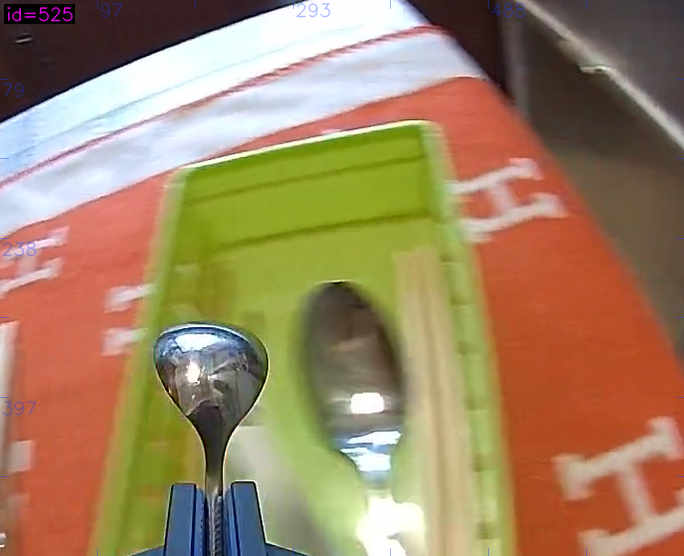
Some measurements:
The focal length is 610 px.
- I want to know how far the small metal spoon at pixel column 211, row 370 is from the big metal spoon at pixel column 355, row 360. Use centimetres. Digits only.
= 9.3
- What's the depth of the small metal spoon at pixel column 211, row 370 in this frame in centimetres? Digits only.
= 13.0
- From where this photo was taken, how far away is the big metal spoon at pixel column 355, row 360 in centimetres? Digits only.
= 21.7
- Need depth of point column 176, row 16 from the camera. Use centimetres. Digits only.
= 89.3
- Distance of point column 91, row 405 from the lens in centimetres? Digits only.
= 25.3
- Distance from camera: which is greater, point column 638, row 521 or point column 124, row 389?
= point column 124, row 389
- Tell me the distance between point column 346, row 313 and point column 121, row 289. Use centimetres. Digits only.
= 13.5
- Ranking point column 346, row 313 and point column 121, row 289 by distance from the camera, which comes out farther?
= point column 121, row 289
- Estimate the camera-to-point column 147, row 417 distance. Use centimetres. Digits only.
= 19.4
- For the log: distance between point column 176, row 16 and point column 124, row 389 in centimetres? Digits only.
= 80.9
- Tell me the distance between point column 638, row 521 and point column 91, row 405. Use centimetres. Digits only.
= 22.9
